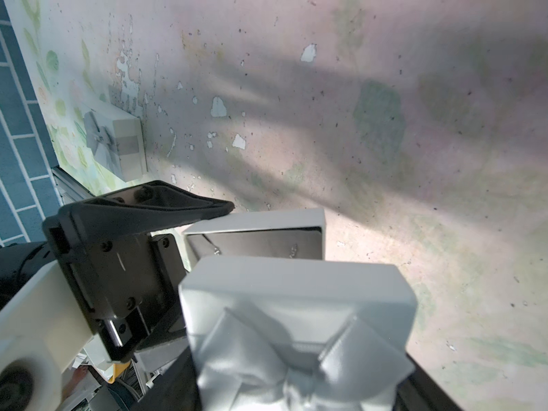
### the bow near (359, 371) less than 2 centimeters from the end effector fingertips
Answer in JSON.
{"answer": false}

